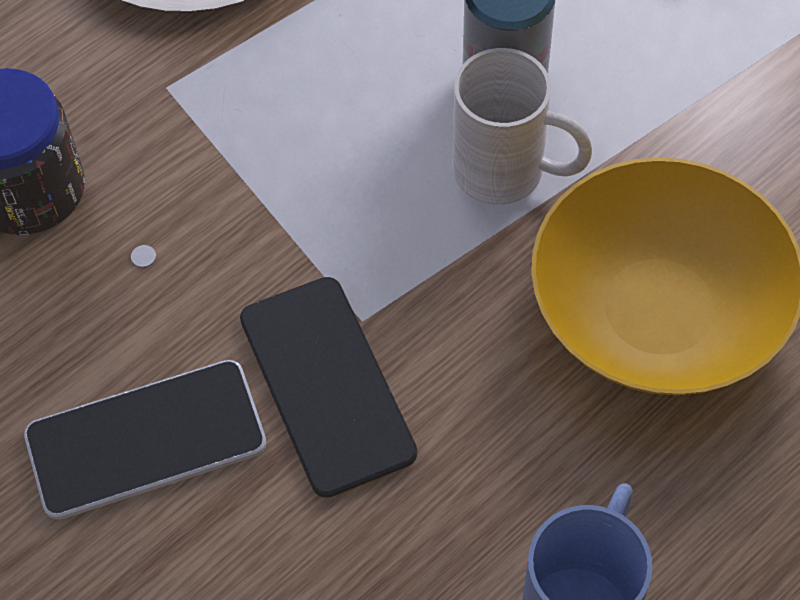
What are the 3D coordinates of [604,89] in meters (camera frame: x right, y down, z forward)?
(0.160, -0.165, 1.316)

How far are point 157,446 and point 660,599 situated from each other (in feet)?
1.174

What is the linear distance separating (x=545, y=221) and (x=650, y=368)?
0.128 metres

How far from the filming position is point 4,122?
1.186 m

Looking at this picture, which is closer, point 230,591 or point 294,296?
point 230,591

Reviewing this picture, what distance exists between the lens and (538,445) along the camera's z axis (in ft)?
3.835

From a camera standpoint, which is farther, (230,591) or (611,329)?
(611,329)

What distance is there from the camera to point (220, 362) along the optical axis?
47.08 inches

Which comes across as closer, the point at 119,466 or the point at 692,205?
the point at 119,466

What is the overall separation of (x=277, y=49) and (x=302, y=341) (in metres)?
0.269

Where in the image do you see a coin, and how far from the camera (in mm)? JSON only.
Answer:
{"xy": [143, 256], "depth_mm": 1246}

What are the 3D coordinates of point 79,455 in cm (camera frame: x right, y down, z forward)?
(-22.2, 10.8, 116.2)

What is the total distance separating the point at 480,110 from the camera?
1266 millimetres

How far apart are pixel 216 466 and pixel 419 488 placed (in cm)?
14.1

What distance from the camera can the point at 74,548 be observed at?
3.732 ft

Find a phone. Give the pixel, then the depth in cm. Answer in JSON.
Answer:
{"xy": [144, 439], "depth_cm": 116.7}

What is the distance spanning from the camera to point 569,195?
120.5 cm

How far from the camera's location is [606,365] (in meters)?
1.176

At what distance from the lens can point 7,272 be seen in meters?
1.244
